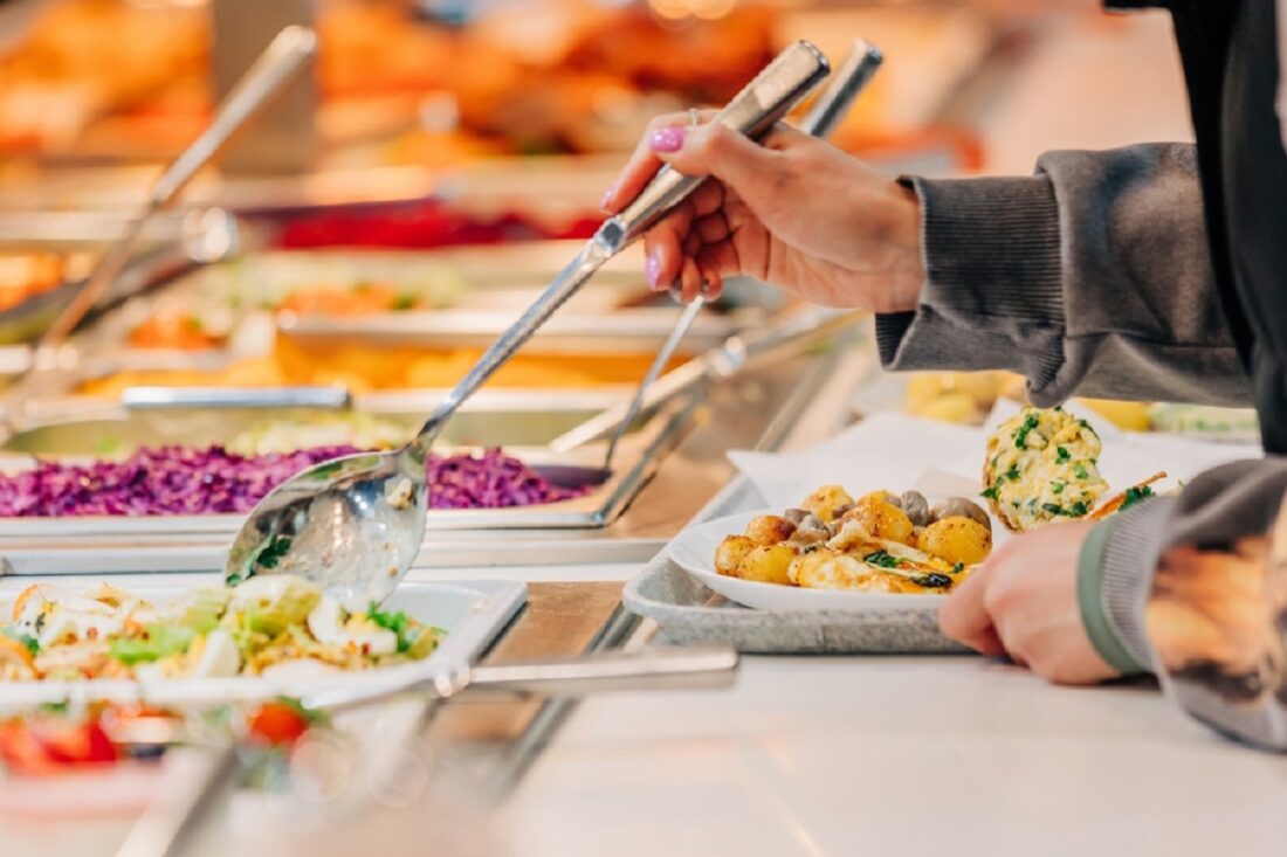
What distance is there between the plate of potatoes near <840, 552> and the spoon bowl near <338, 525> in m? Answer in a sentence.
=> I get 0.24m.
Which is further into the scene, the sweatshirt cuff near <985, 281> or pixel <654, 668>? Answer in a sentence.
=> I think the sweatshirt cuff near <985, 281>.
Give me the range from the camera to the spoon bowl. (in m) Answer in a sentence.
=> It's roughly 1.29m from the lens.
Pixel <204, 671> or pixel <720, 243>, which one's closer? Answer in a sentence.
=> Pixel <204, 671> sits closer.
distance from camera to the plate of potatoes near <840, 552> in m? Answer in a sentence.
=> I'd estimate 1.23m.
